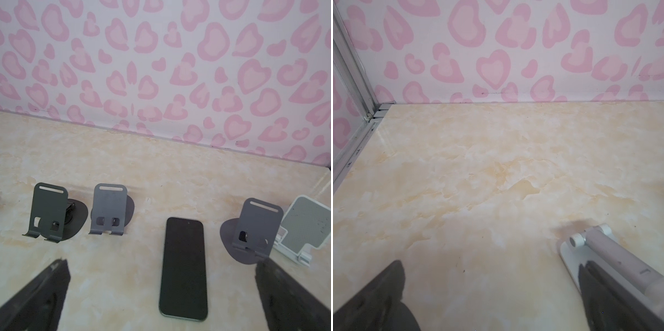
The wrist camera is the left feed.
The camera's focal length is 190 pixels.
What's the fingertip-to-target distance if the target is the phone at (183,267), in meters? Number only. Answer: 0.249
